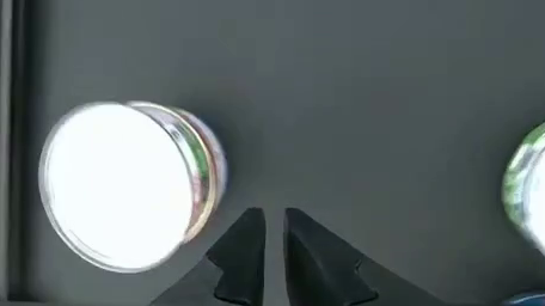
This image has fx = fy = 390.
estimated depth of the spot at [93, 255]: 177 millimeters
estimated depth of the spot at [408, 256]: 232 millimeters
estimated depth of the spot at [226, 129]: 242 millimeters
estimated depth of the spot at [78, 133]: 172 millimeters
estimated depth of the spot at [92, 49]: 251 millimeters
estimated depth of the spot at [396, 271]: 234 millimeters
the spot at [379, 158] observed depth: 229 millimeters
